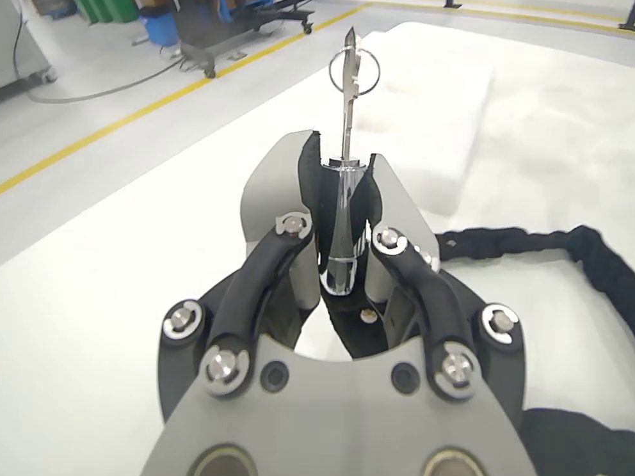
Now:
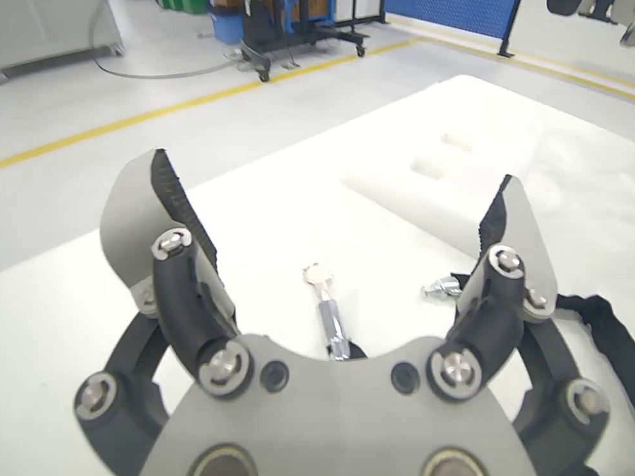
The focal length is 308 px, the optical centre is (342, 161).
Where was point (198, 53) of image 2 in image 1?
[136, 62]
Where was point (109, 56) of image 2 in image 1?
[41, 84]
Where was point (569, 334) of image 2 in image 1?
[558, 276]
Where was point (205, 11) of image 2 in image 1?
[135, 16]
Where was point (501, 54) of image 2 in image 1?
[448, 5]
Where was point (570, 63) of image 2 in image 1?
[516, 2]
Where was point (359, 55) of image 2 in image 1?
[306, 32]
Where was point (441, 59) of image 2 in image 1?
[390, 22]
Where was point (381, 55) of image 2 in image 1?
[329, 28]
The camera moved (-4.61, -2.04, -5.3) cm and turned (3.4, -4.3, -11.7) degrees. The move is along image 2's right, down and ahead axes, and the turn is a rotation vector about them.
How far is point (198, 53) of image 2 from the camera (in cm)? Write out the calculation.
In image 1: (136, 62)
Lens distortion: small
Without the rotation = (136, 62) rotated by (-3.4, 4.3, 11.7) degrees = (192, 51)
Disparity in x = 192 - 198 = -6 px, too small to triangulate
Depth by eye ≈ 263.3 cm
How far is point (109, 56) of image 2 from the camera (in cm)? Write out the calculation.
In image 1: (41, 84)
Lens distortion: too large to triangulate
Depth by eye ≈ 250.0 cm
